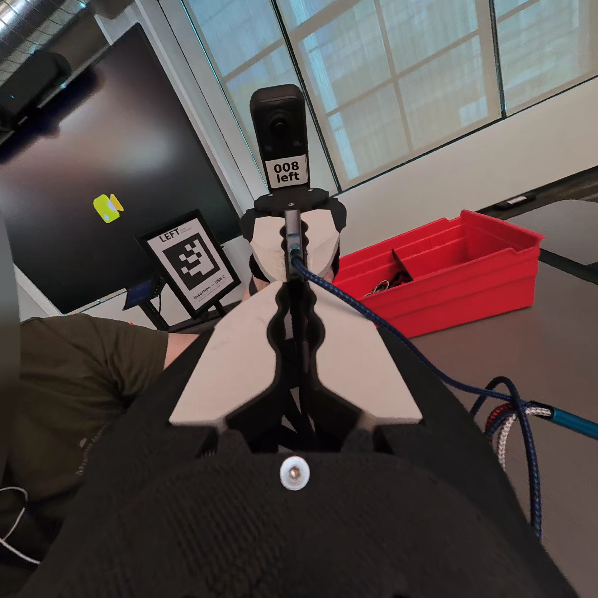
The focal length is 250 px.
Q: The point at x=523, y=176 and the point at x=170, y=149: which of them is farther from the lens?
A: That's the point at x=523, y=176.
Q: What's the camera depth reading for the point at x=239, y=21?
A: Close to 2.20 metres.
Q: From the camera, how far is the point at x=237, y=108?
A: It's about 2.49 metres away.
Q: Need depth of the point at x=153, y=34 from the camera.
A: Its depth is about 1.90 metres.
